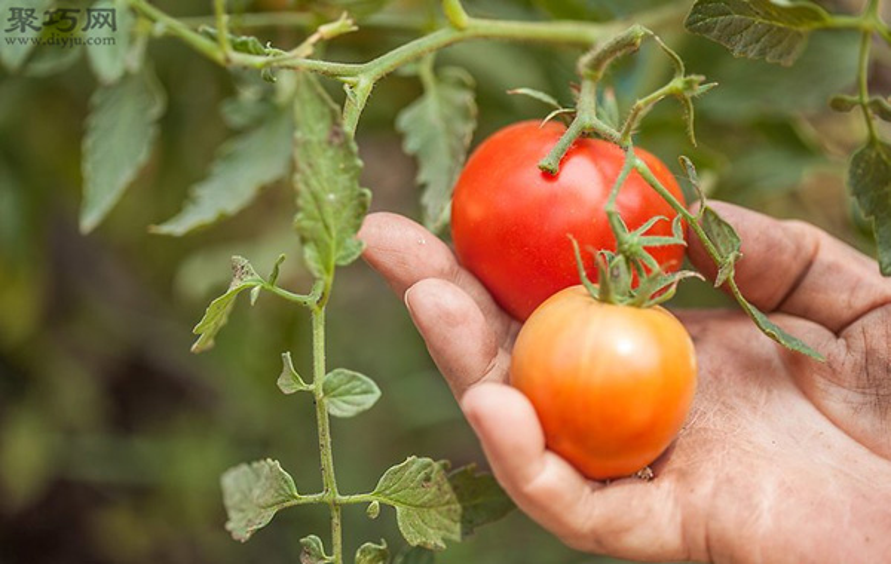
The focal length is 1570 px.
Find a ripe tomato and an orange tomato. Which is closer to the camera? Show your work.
Ripe tomato: at (547, 211), depth ≈ 44.5 cm
Orange tomato: at (605, 380), depth ≈ 40.5 cm
Depths: 40.5 < 44.5
Closer: orange tomato
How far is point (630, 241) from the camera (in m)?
0.413
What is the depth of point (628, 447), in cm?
41.4
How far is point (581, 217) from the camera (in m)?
0.442
